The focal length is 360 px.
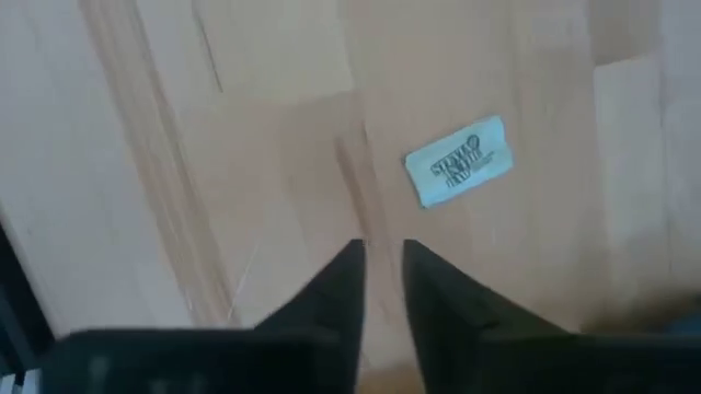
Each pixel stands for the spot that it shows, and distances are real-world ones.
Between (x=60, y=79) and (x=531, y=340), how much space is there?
216 mm

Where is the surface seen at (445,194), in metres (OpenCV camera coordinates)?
(0.056, -0.001, 0.206)

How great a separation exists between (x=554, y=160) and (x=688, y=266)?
0.132 metres

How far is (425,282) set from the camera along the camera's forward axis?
0.079 meters

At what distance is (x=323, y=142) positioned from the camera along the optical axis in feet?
0.626

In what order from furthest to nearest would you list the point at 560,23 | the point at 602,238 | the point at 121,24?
the point at 602,238
the point at 560,23
the point at 121,24

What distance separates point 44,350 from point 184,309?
7.2cm

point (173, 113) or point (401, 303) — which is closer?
point (173, 113)

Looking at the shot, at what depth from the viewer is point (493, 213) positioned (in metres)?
0.213

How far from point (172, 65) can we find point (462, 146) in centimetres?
15.9

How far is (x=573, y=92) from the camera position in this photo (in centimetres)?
20.6

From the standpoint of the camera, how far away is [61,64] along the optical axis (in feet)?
0.548

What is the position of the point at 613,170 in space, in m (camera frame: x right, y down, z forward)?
(0.165, -0.016, 0.220)

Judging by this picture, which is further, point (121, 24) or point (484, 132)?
point (484, 132)

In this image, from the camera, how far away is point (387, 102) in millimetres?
192

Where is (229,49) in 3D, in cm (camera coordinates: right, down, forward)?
(-6.0, -7.3, 17.6)

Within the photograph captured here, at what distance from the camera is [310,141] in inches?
7.47

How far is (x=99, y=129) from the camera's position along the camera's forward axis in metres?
0.174

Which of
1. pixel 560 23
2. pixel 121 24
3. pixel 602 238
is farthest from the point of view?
pixel 602 238

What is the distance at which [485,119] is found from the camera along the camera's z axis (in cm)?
20.2

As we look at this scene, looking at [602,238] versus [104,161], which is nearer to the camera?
[104,161]

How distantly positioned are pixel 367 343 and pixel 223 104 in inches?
6.28
